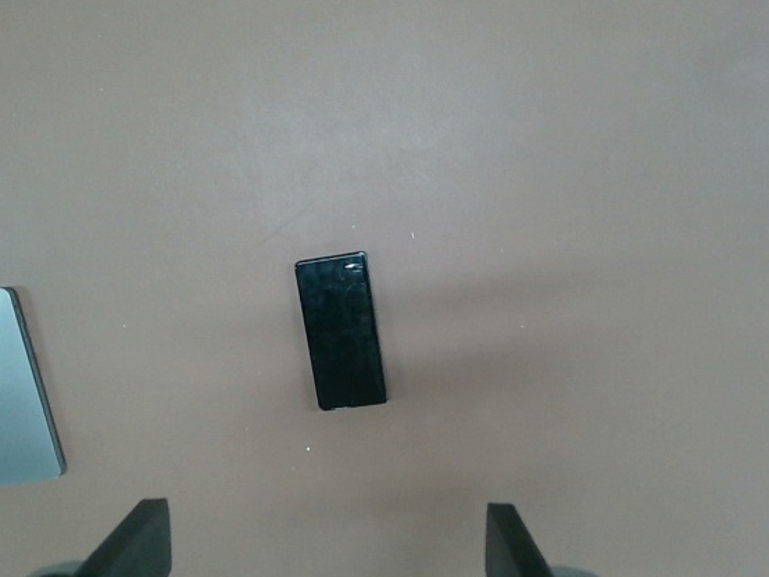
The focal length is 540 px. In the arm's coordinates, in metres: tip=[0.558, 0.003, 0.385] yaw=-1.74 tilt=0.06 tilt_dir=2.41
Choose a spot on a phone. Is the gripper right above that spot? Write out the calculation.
Phone: pixel (332, 283)
Where the gripper would land: (366, 316)
Offset right in the image ~ -0.033 m
Offset up in the image ~ 0.033 m
Image right, in the arm's axes = (cos(yaw), sin(yaw)) = (cos(-1.74), sin(-1.74)) = (-0.168, -0.986)
Image up, in the arm's axes = (-sin(yaw), cos(yaw)) = (0.986, -0.168)
Move = offset right * image right + offset up * image up = -0.033 * (-0.168, -0.986) + 0.033 * (0.986, -0.168) = (0.038, 0.027) m
Goal = tip + move = (0.558, 0.003) + (0.038, 0.027) = (0.596, 0.030) m
Distance to move = sqrt(0.038**2 + 0.027**2) = 0.047 m
Lined up (within 0.02 m)? 0.047 >= 0.02, so no
